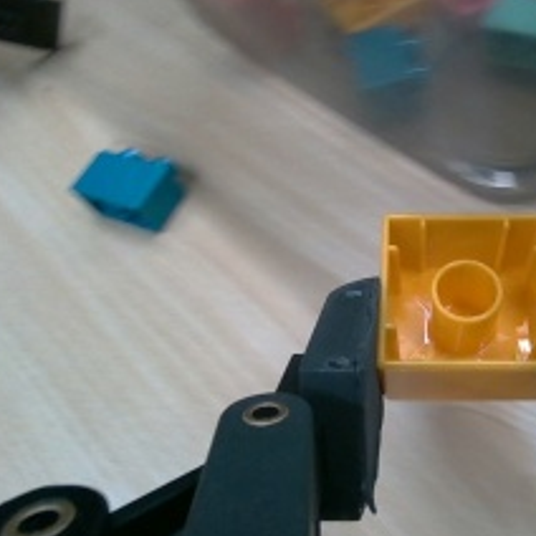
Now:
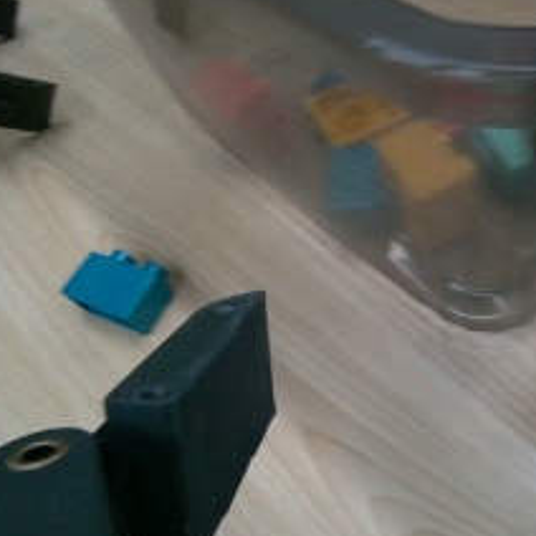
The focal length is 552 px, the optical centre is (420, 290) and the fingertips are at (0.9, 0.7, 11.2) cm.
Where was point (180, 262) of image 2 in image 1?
[192, 164]
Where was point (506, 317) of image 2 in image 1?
[535, 190]
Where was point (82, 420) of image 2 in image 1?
[92, 315]
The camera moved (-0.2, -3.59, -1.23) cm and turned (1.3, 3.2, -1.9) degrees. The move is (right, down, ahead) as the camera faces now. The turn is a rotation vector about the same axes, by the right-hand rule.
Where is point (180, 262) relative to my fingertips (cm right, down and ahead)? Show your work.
In image 1: (192, 164)
Lens distortion: small
Corrected for the turn = (192, 164) rotated by (-1.3, -3.2, 1.9) degrees = (161, 166)
Parallax in y = 166 − 262 = -96 px
Pixels from centre = 166 − 290 = -124 px
Depth = (focal length × move down − pixels from centre × move ahead) ÷ parallax = (552 × (-3.59) − (-124) × (-1.23)) ÷ (-96) = (-1981.68 − 152.52) ÷ (-96) = -2134.2 ÷ (-96) = 22.2 cm
Right of the camera = (x − centre x) × depth ÷ focal length = (180 − 420) × 22.2 ÷ 552 = -9.7 cm
Down from the camera = (y − centre y) × depth ÷ focal length = (262 − 290) × 22.2 ÷ 552 = -1.1 cm
From the fingertips = (right, down, depth) − fingertips = (-9.7, -1.1, 22.2) − (0.9, 0.7, 11.2) = (-10.6, -1.8, 11.0) cm
Would the fingertips close on that exact spot? no
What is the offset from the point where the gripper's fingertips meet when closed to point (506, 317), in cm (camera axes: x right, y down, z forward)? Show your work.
In image 1: (535, 190)
Lens distortion: small
Corrected for the turn = (535, 190) rotated by (-1.3, -3.2, 1.9) degrees = (506, 207)
Parallax in y = 207 − 317 = -110 px
Pixels from centre = 207 − 290 = -83 px
Depth = (focal length × move down − pixels from centre × move ahead) ÷ parallax = (552 × (-3.59) − (-83) × (-1.23)) ÷ (-110) = (-1981.68 − 102.09) ÷ (-110) = -2083.77 ÷ (-110) = 18.9 cm
Right of the camera = (x − centre x) × depth ÷ focal length = (506 − 420) × 18.9 ÷ 552 = 2.9 cm
Down from the camera = (y − centre y) × depth ÷ focal length = (317 − 290) × 18.9 ÷ 552 = 0.9 cm
From the fingertips = (right, down, depth) − fingertips = (2.9, 0.9, 18.9) − (0.9, 0.7, 11.2) = (2.0, 0.2, 7.7) cm
Would the fingertips close on that exact spot? no
